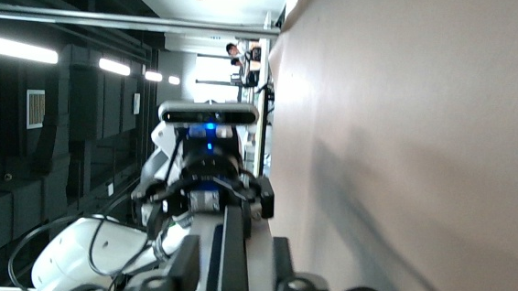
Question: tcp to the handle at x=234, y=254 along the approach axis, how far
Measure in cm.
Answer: 1.0

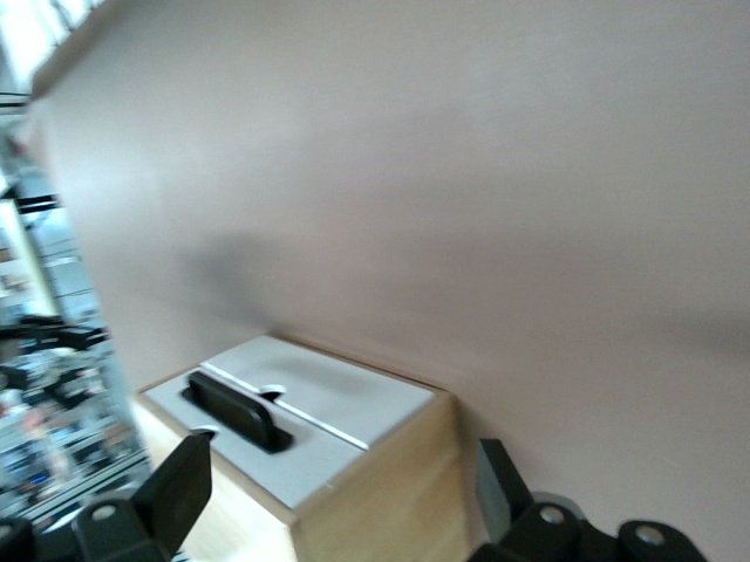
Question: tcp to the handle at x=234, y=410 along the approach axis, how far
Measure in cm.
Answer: 26.6

